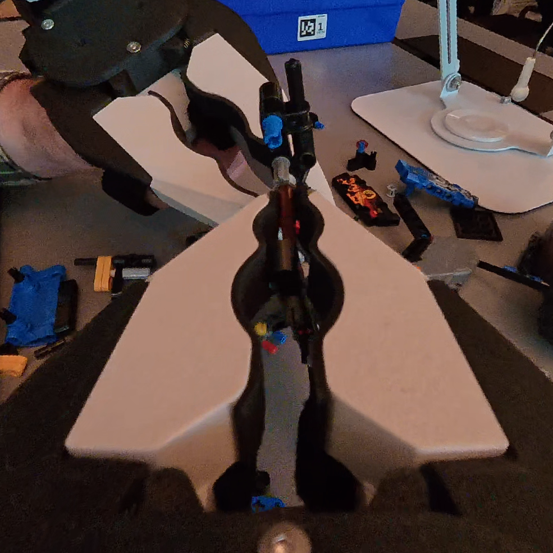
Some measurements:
The distance from the camera to pixel (373, 203) is 34cm.
Of the two, pixel (242, 407) and pixel (456, 99), the farther is pixel (456, 99).
The direct distance between pixel (213, 275) and pixel (242, 407) works out to 3cm.
Comparing pixel (188, 105) with pixel (526, 22), the nearer to the camera is pixel (188, 105).
The depth at pixel (213, 275) is 10cm.
